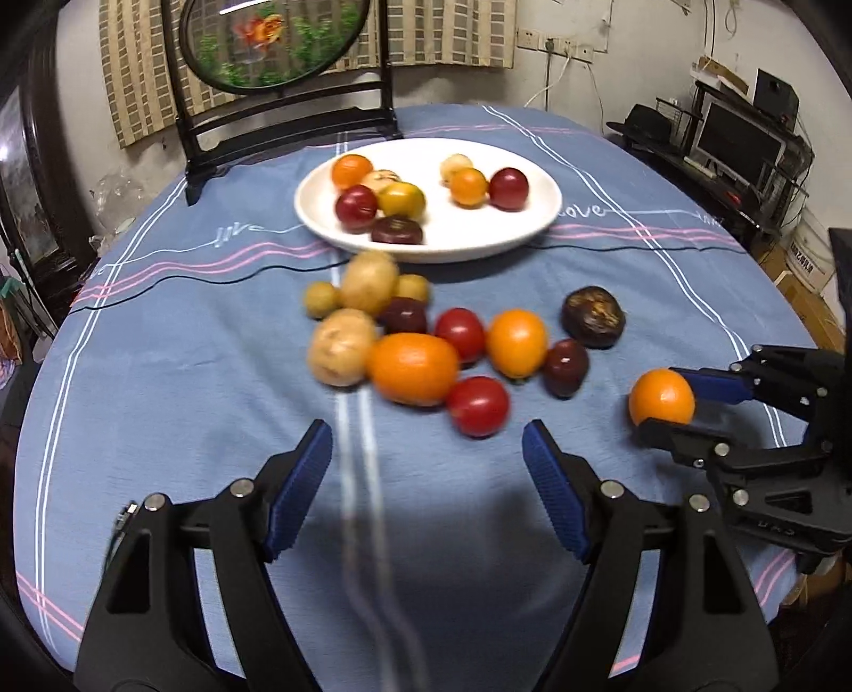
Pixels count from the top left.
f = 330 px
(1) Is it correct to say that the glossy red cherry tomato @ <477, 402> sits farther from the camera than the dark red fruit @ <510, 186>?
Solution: no
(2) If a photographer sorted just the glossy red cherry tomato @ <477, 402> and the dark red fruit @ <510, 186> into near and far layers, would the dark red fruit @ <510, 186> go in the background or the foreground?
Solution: the background
